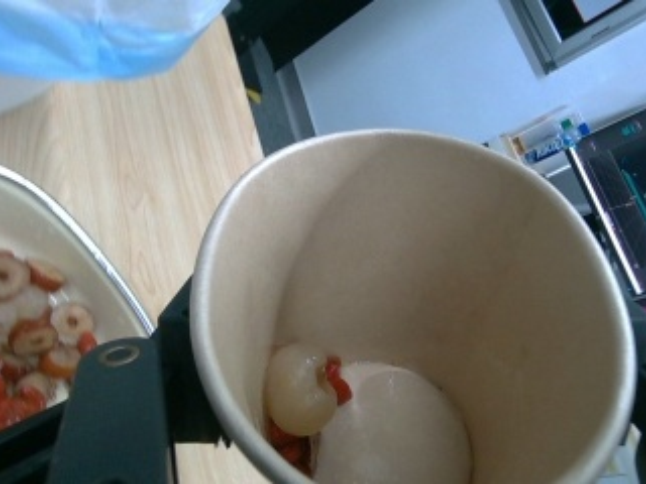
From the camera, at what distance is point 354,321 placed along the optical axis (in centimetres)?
14.2

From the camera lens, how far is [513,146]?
1.38 m

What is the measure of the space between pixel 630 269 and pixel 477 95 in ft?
2.77

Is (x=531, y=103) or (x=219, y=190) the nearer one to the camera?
(x=219, y=190)

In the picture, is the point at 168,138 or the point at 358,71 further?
the point at 358,71

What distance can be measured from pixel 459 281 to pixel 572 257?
40mm

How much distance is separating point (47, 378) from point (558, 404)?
180 mm

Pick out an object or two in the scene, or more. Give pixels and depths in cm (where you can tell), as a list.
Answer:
- paper cup (412,303): 13.6 cm
- pale round fruit (299,388)

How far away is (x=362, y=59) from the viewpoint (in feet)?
5.34

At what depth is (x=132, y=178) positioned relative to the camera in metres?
0.38

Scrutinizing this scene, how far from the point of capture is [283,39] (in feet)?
5.11

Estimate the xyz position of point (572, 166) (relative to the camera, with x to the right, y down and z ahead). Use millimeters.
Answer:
(948, -288, 1615)

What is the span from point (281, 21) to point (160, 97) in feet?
4.15

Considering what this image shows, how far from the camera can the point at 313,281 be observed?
12.5cm

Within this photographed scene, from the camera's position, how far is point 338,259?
0.12 m

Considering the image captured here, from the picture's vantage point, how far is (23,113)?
1.076ft

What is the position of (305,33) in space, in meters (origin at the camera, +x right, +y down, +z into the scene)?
(-0.057, -0.719, 1.508)

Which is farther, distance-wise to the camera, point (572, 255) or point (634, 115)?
point (634, 115)
